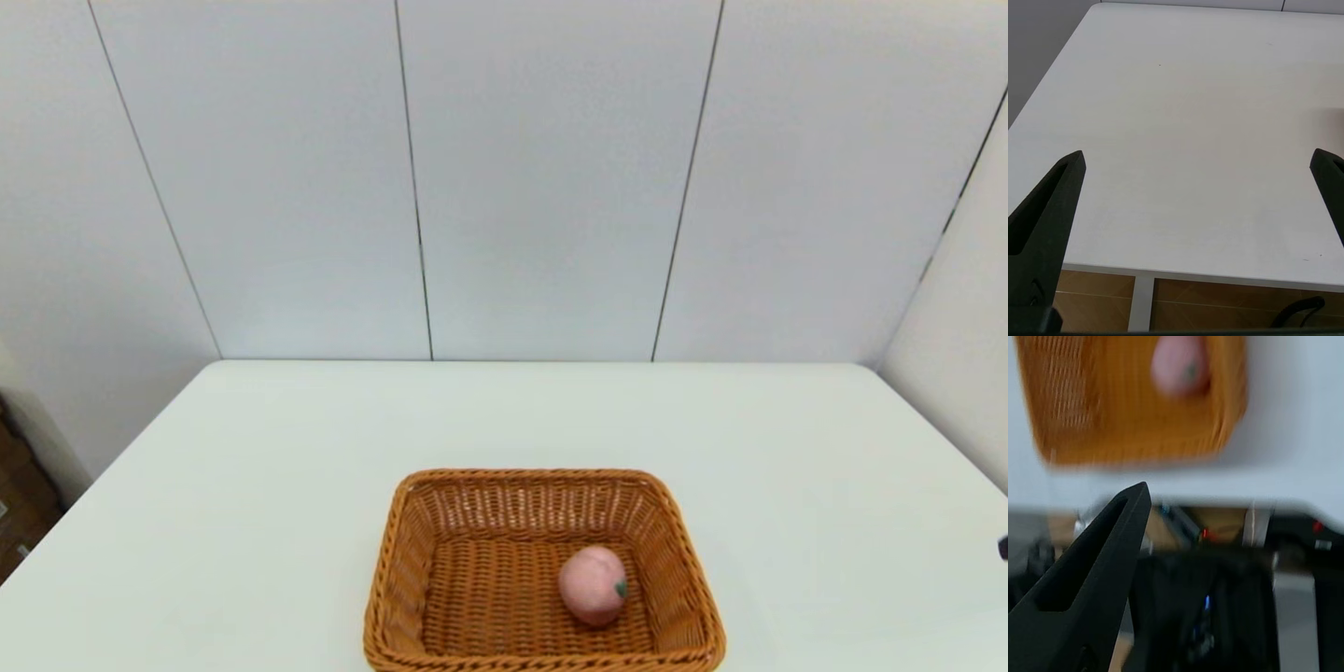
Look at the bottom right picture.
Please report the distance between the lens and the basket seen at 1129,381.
The basket seen at 1129,381 sits about 51.5 centimeters away.
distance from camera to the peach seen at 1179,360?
The peach seen at 1179,360 sits about 39.6 centimeters away.
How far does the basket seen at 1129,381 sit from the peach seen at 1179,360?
I get 13.4 centimeters.
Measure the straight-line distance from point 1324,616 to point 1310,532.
The distance is about 9.3 centimeters.
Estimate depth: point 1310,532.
Depth: 39.0 centimeters.
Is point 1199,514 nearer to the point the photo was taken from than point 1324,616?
Nope
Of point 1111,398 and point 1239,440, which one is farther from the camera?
It's point 1111,398.
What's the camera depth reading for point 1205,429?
I'd estimate 37.1 centimeters.
